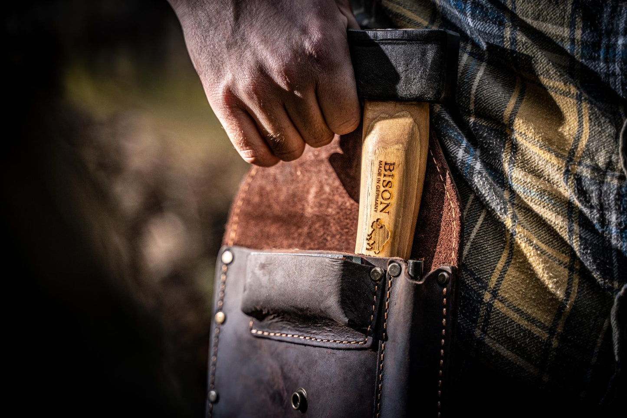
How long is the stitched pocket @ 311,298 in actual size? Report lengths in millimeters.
It's about 87 millimeters long.
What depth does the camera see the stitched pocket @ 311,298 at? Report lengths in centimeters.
It's about 28.4 centimeters away.
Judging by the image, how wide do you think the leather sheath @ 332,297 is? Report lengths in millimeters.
Around 159 millimeters across.
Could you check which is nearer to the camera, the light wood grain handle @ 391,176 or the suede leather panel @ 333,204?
The light wood grain handle is the nearer one.
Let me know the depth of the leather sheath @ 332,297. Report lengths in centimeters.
I'd say 27.4 centimeters.
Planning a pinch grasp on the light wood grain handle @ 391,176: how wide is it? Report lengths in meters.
roughly 0.039 meters
